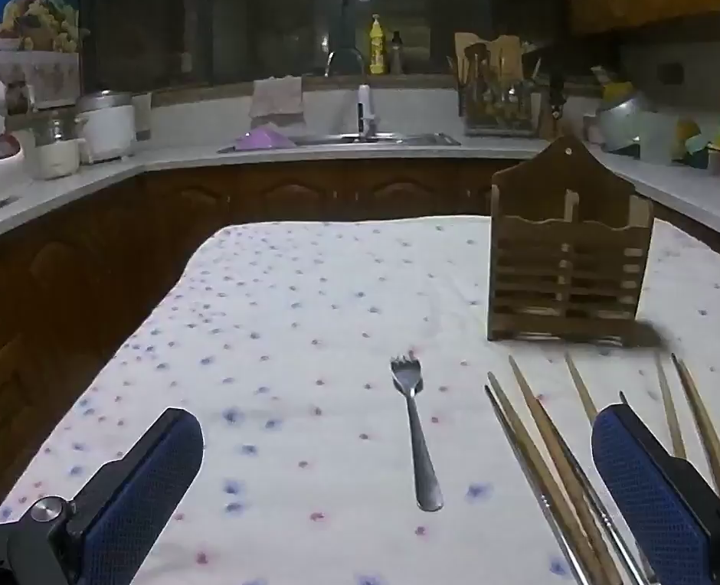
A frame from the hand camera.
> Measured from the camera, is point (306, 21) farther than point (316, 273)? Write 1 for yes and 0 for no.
1
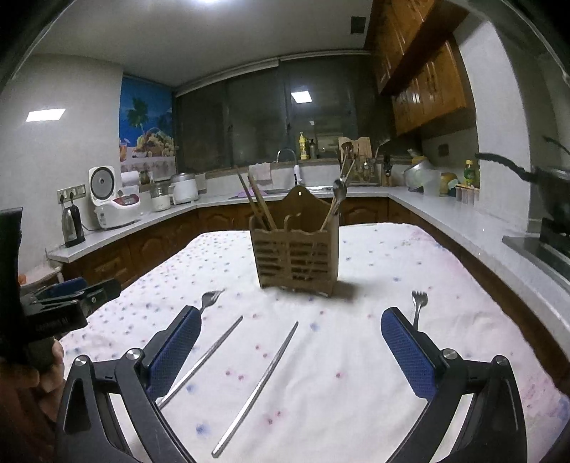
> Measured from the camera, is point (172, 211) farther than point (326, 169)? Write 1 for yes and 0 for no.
0
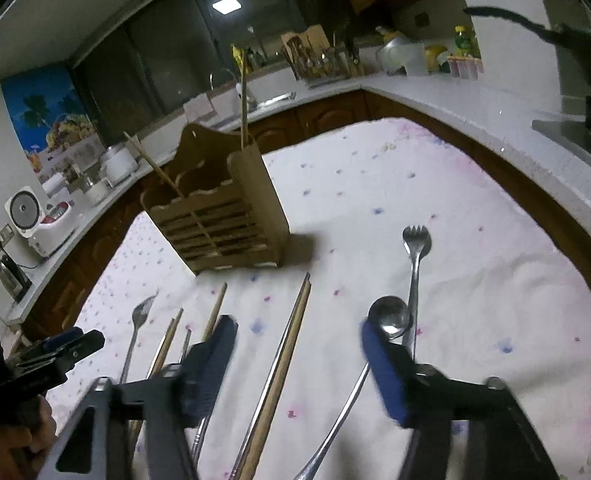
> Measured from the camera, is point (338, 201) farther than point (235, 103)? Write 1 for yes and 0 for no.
0
